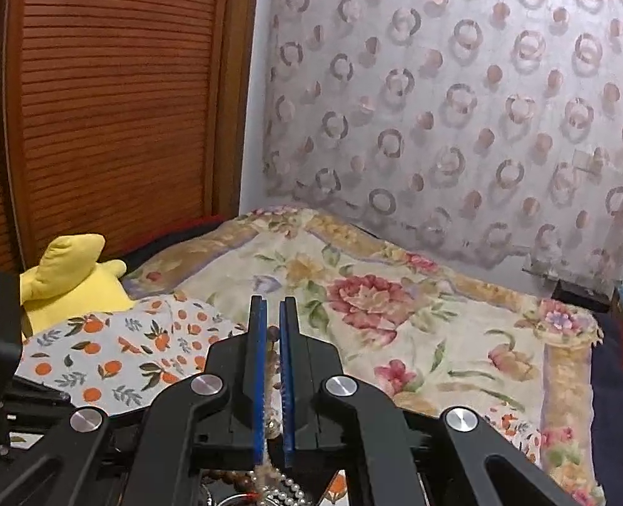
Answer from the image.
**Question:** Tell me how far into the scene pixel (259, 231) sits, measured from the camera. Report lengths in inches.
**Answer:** 51.0

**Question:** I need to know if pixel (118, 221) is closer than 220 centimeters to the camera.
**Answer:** yep

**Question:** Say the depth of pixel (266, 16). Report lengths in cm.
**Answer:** 193.4

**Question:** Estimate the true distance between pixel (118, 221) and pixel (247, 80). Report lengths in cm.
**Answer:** 139.1

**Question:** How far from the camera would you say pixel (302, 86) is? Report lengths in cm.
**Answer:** 202.4

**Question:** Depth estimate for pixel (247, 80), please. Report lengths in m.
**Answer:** 2.039

